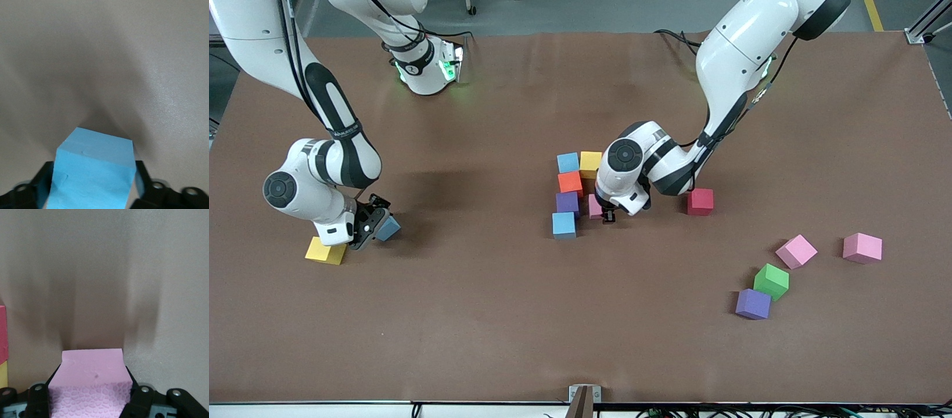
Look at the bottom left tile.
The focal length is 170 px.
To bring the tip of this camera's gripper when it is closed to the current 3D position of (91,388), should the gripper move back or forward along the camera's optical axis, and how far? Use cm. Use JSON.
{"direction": "back", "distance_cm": 4.9}

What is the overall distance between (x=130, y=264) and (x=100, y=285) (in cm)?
3.3

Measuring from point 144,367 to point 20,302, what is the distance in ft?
0.469

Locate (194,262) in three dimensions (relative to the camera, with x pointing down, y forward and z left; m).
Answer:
(-0.045, 0.149, -0.080)

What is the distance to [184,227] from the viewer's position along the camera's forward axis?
14.4 centimetres

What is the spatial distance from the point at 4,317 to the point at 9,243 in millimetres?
72

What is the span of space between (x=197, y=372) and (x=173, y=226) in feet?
0.467

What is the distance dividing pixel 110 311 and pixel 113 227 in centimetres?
7.6

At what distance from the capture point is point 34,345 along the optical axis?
179mm

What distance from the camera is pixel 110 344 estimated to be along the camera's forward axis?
6.74 inches

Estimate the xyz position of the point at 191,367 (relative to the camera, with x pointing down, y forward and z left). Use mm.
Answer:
(55, 170, -89)

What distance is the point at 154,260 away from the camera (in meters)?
0.151

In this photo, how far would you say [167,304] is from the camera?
159 millimetres

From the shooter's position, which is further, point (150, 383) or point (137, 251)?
point (150, 383)

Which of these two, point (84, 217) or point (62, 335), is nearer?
point (84, 217)

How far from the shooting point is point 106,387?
0.378 ft

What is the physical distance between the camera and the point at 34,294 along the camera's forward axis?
0.167 meters

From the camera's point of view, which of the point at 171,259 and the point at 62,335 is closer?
the point at 171,259

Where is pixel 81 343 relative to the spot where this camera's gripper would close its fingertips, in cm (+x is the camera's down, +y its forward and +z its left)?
(-3.4, 1.0, 1.3)

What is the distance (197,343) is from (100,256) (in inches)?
4.94

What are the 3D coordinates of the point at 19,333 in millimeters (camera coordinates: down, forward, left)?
(21, 177, 90)

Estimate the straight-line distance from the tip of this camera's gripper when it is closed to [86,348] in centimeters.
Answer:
3.1

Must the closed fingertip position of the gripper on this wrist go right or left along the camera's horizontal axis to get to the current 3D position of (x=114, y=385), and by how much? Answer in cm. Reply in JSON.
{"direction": "right", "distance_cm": 1.8}

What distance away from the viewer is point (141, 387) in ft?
0.377

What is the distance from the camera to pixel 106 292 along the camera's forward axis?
161mm
